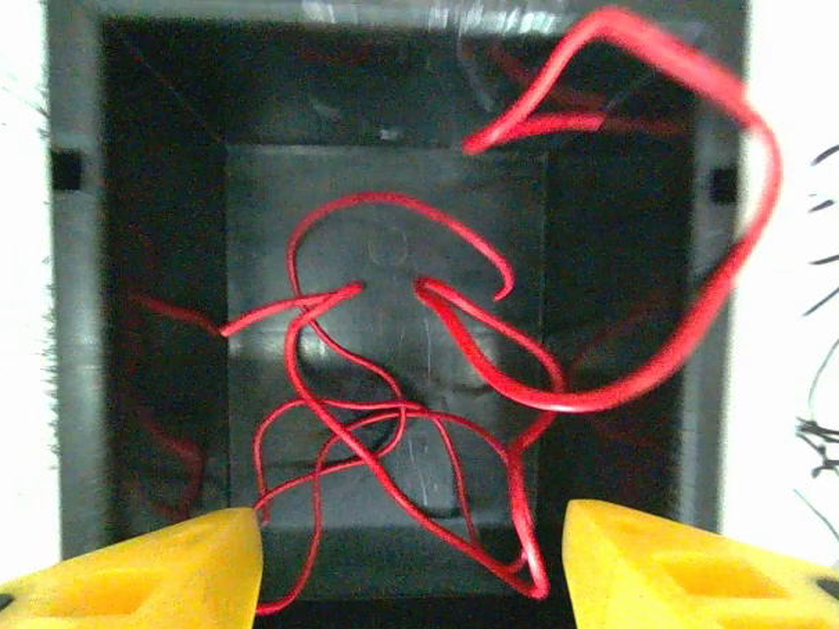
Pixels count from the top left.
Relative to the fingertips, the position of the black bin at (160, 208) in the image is higher.
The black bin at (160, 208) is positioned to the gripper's left.
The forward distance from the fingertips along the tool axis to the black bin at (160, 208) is 4.1 cm.
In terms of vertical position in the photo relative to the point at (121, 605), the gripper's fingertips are further up.
